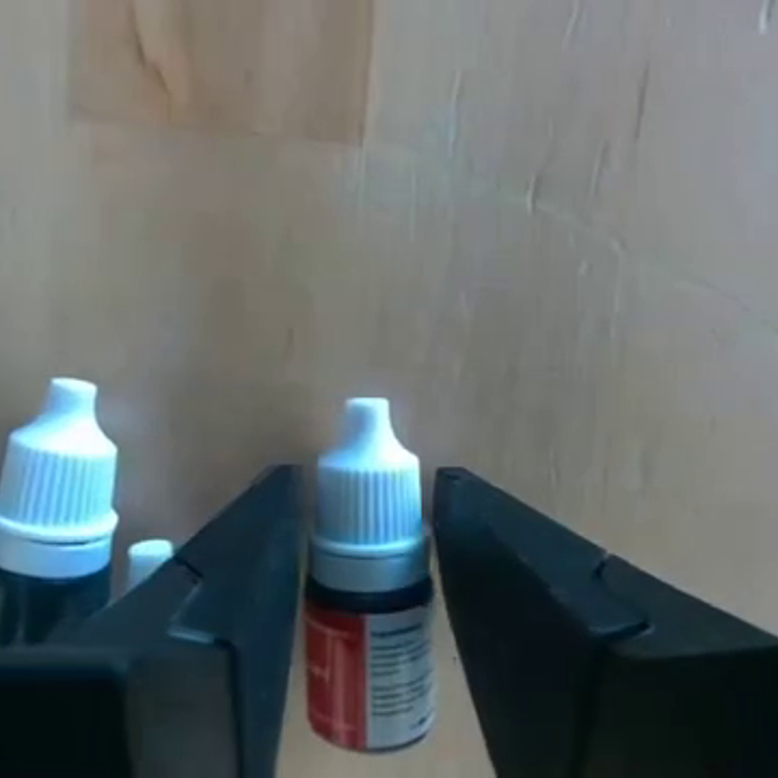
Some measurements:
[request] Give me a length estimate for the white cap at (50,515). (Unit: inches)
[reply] 1.0 inches
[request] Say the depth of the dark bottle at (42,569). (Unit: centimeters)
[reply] 8.8 centimeters
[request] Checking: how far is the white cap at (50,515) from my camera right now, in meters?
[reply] 0.089 meters
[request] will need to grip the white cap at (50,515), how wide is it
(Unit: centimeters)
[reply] 1.4 centimeters
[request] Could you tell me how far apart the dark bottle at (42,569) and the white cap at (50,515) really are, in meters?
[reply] 0.007 meters
